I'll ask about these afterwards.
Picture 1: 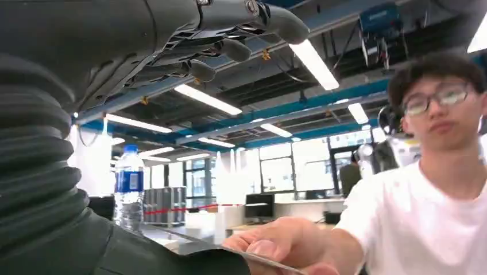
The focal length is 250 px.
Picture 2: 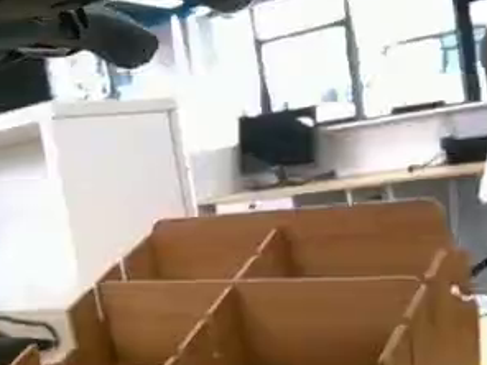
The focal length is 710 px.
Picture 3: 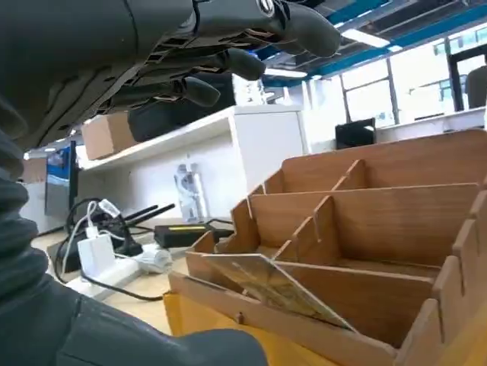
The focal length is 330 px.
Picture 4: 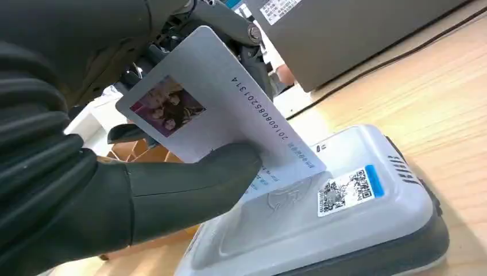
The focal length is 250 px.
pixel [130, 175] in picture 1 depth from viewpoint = 21.6 inches
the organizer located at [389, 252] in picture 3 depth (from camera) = 8.2 inches
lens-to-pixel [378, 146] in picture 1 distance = 58.4 inches
